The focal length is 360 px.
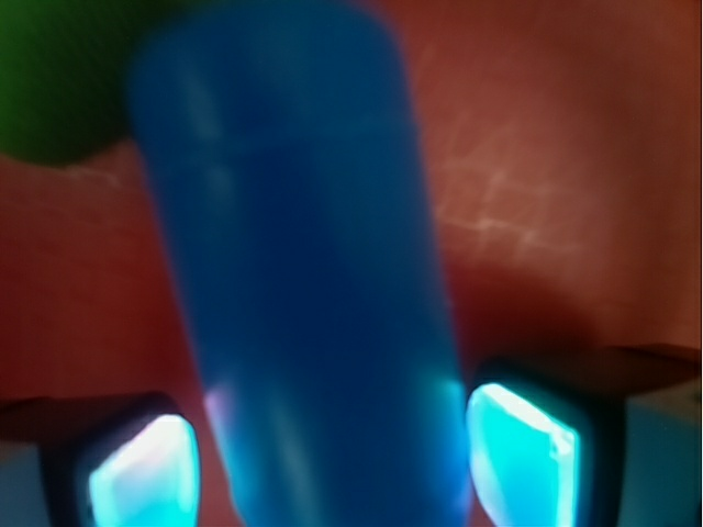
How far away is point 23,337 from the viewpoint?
8.0 centimetres

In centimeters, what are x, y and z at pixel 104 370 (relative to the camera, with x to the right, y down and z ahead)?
(-5.5, 2.4, 8.4)

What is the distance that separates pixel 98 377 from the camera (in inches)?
3.29

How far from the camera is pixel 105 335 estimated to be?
0.270 feet

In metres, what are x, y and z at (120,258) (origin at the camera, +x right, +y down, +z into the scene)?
(-0.048, -0.002, 0.079)

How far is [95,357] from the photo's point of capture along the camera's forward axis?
83 millimetres

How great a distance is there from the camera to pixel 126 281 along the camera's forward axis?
0.08 m

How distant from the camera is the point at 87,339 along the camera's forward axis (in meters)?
0.08

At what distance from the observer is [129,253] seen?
0.259 feet

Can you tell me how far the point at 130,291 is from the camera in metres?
0.08

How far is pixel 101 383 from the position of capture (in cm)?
8.4
